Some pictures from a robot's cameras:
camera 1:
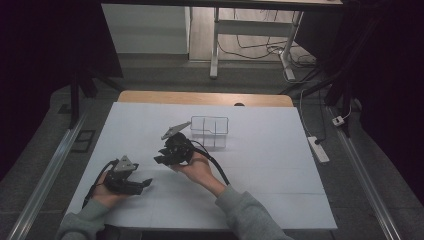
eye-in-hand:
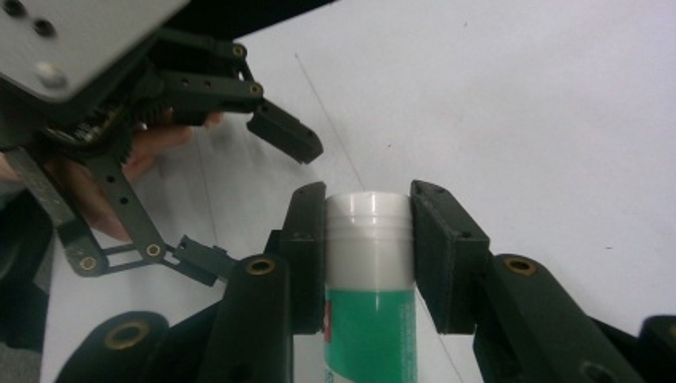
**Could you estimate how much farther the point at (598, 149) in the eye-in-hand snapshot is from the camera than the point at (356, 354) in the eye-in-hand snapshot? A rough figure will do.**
12 cm.

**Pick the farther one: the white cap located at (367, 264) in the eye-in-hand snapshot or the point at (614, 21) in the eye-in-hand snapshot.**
The point at (614, 21) in the eye-in-hand snapshot.

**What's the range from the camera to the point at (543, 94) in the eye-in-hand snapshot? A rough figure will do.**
21 cm.

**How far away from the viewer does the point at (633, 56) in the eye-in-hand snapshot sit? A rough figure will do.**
22 cm.

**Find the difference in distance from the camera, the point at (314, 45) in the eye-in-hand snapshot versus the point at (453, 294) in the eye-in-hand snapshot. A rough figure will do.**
21 cm.

